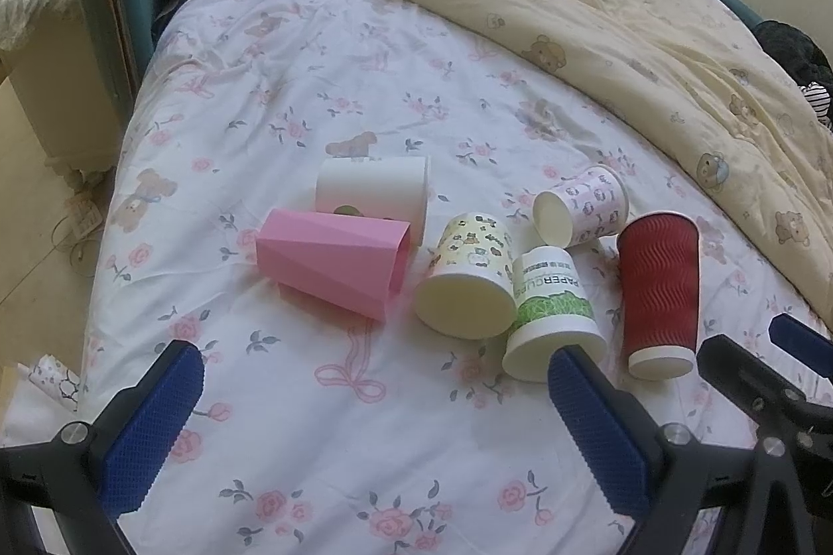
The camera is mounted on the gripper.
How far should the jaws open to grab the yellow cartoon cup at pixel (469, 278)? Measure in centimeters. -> Roughly 5.5 cm.
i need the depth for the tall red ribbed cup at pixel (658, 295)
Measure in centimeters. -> Estimated at 27.0 cm.
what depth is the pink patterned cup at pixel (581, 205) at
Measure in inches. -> 12.2 in from the camera.
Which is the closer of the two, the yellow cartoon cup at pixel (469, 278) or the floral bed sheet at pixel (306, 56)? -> The yellow cartoon cup is the nearer one.
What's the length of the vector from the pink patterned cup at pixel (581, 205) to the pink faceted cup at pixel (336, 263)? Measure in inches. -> Looks like 8.2 in.
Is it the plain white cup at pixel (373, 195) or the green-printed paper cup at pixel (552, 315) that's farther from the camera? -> My answer is the plain white cup.
